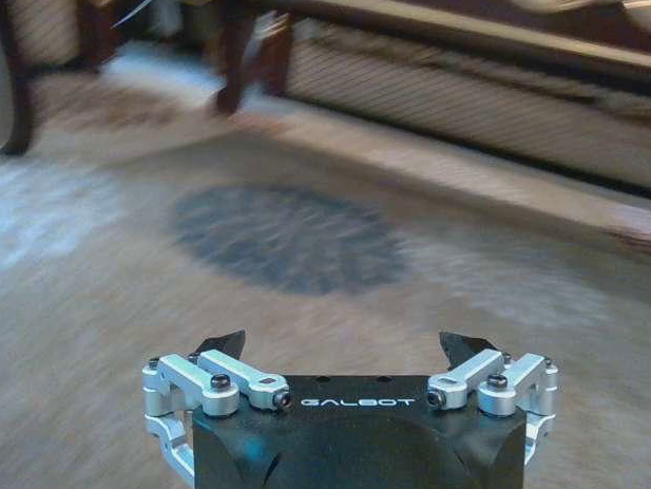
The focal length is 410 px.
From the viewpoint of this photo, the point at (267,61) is 65.2 in away.
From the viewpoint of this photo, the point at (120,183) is 26.3 in away.
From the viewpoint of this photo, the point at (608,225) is 41.1 in away.
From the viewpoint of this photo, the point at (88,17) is 49.9 in away.
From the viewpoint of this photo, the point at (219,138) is 40.0 in away.
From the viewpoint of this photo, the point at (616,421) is 15.8 in away.
